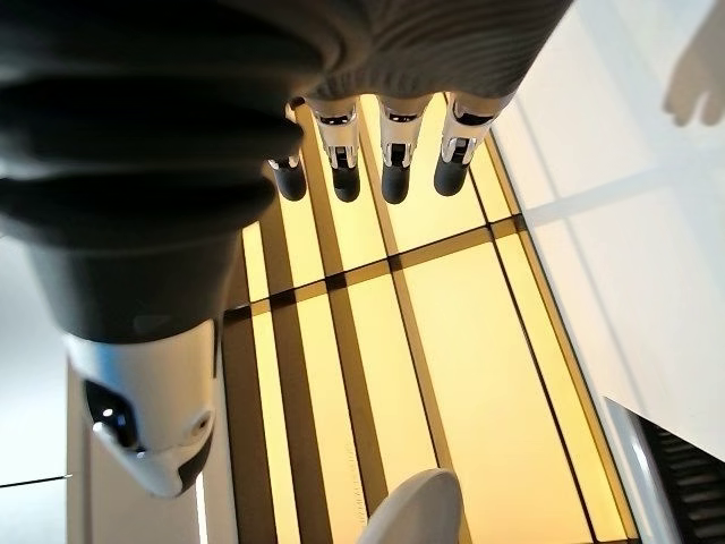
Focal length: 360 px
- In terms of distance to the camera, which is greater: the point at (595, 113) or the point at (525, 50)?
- The point at (595, 113)
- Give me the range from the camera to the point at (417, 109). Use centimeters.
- 11.8cm
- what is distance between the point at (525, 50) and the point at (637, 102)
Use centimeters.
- 17.5cm
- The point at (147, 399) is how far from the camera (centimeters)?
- 7.2cm
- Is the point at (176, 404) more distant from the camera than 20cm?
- No
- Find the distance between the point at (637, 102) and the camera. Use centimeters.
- 19.1cm
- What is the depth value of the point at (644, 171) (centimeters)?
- 20.9cm
